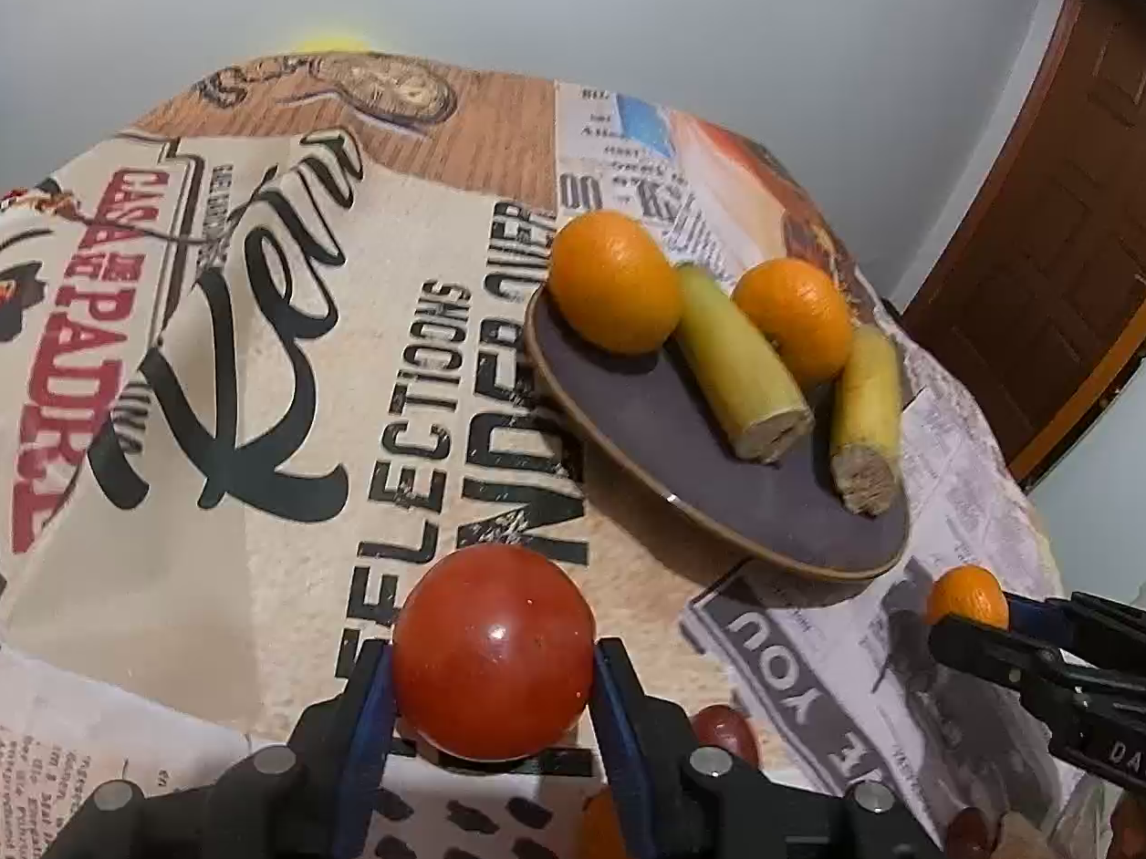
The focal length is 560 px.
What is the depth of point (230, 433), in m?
0.171
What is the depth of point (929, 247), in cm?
149.0
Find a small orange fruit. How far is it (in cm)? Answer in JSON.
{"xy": [613, 284], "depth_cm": 19.8}
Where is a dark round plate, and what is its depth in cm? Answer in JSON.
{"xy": [643, 408], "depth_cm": 21.8}
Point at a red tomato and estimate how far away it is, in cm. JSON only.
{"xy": [492, 634], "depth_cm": 10.4}
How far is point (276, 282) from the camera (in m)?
0.210
